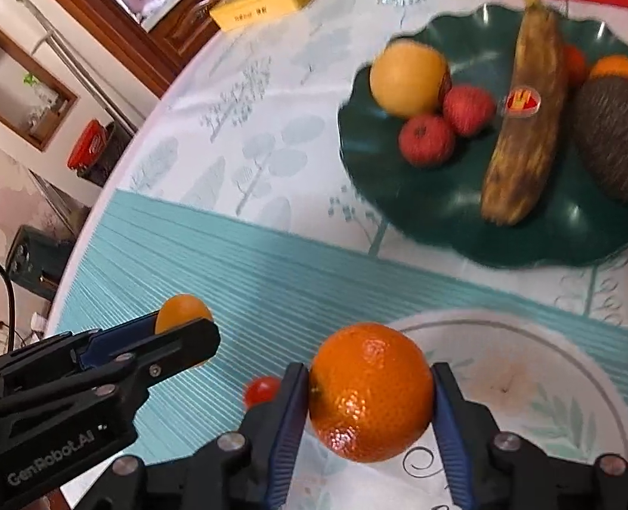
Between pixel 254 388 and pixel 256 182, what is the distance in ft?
0.566

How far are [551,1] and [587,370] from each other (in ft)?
1.146

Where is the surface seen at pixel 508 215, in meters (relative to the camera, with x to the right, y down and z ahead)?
(0.093, -0.020, 0.158)

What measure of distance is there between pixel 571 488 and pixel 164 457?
274mm

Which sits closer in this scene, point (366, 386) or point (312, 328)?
point (366, 386)

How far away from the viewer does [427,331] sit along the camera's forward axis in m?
0.184

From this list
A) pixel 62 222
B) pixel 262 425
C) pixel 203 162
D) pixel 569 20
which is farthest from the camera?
pixel 62 222

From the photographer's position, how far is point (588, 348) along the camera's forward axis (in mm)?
137

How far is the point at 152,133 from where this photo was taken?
0.470m

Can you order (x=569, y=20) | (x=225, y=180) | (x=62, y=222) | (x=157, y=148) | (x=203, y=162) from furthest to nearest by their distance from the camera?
(x=62, y=222)
(x=157, y=148)
(x=203, y=162)
(x=225, y=180)
(x=569, y=20)

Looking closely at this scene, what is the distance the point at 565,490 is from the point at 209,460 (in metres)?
0.081

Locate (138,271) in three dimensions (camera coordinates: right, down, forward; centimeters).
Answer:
(-18.0, 1.4, 34.0)

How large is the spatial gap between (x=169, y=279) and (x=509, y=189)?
10.79 inches

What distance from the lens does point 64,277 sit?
0.454 meters

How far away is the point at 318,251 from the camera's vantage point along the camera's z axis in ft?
0.785

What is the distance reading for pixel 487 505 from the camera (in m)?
0.056

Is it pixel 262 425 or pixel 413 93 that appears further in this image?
pixel 413 93

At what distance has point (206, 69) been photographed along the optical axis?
483mm

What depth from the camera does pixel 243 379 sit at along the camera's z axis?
0.227 meters

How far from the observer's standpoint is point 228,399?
0.228 meters

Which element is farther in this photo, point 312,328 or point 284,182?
point 284,182

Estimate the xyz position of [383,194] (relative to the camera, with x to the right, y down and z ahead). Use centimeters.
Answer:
(3.9, -3.5, 20.4)

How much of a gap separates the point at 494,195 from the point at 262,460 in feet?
0.503
